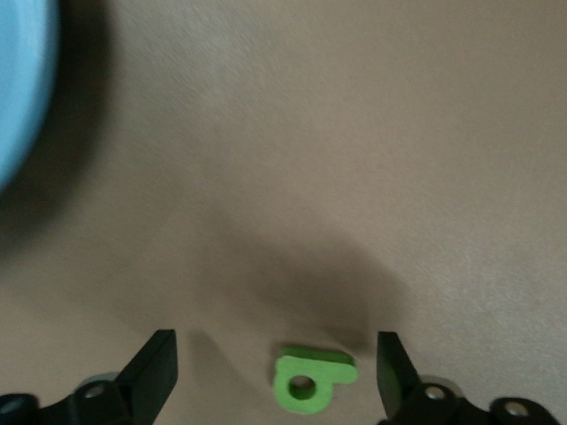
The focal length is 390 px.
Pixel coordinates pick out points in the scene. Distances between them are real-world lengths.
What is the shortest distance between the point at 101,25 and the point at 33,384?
0.156 meters

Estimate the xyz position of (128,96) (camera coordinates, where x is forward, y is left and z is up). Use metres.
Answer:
(0.160, 0.063, 0.047)

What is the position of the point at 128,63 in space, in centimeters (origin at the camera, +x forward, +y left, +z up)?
(15.9, 6.2, 6.0)

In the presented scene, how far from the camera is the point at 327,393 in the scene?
156 millimetres

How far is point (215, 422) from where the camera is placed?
0.169 meters

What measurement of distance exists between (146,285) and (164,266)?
0.012m

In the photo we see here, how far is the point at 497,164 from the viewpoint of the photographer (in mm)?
149

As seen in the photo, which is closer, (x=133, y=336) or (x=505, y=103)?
(x=505, y=103)

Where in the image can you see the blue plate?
(6, 65)

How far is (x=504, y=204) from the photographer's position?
150 millimetres

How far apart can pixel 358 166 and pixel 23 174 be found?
139mm

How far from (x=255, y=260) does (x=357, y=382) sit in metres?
0.066

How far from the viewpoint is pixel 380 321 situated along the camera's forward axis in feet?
0.519

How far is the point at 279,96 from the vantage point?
0.155m

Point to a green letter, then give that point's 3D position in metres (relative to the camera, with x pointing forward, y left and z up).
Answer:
(313,379), at (0.156, -0.012, -0.067)

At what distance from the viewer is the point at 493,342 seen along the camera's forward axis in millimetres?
154

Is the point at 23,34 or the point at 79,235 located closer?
the point at 23,34

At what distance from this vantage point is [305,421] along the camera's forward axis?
165mm

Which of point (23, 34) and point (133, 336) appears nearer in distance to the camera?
point (23, 34)
